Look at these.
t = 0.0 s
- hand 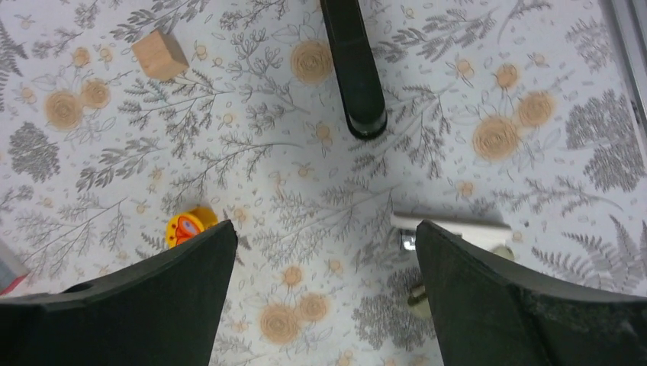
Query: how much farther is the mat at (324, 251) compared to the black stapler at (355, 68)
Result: around 0.089 m
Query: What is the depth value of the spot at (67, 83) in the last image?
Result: around 0.332 m
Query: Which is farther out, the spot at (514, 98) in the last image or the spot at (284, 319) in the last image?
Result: the spot at (284, 319) in the last image
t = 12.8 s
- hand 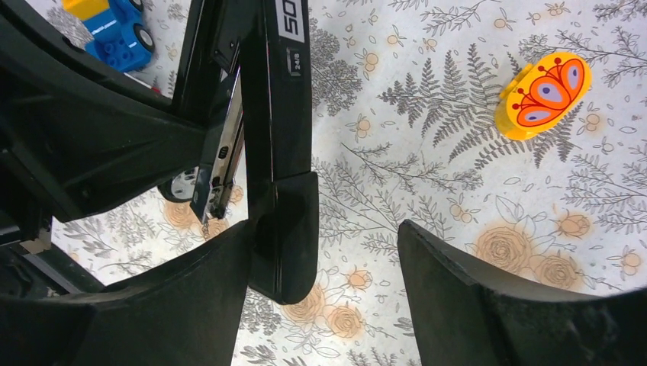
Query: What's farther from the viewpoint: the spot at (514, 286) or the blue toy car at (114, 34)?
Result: the blue toy car at (114, 34)
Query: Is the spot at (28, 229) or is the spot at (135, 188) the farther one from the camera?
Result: the spot at (135, 188)
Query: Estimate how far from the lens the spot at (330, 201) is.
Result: around 0.293 m
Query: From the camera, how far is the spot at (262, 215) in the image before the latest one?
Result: around 0.330 m
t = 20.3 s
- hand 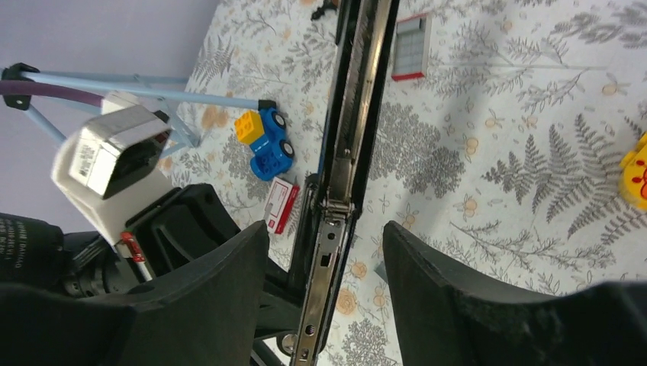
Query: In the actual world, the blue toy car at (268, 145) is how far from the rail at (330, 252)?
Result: around 0.290 m
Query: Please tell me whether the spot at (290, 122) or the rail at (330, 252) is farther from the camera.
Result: the spot at (290, 122)
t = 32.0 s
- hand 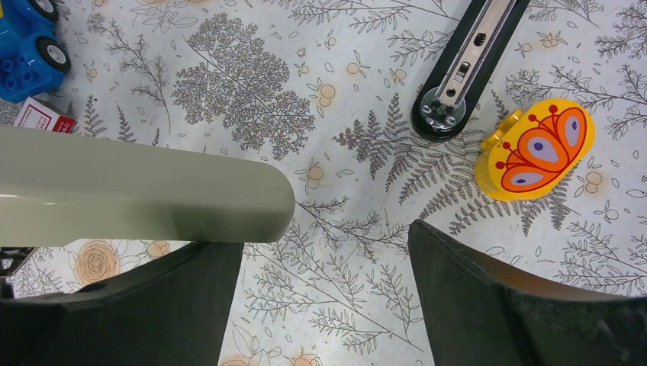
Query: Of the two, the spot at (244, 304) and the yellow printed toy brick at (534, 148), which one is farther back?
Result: the spot at (244, 304)
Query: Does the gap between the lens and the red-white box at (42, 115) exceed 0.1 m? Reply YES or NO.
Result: YES
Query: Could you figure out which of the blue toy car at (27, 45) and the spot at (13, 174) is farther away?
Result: the blue toy car at (27, 45)
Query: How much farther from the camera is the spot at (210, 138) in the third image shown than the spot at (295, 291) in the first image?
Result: 0.233 m
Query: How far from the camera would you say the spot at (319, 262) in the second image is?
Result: around 0.291 m
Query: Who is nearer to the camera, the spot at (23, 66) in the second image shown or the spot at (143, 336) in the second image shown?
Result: the spot at (143, 336) in the second image shown
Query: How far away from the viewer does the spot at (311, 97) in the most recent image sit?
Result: around 0.241 m
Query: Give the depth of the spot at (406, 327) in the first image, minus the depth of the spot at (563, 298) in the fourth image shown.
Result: 0.274 m
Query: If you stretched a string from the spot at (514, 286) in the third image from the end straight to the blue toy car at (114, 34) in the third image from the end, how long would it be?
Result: around 0.390 m
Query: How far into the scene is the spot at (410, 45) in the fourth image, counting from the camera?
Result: around 0.231 m
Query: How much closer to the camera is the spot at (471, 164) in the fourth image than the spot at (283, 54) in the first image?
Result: 0.089 m
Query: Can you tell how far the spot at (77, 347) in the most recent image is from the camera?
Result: around 0.055 m
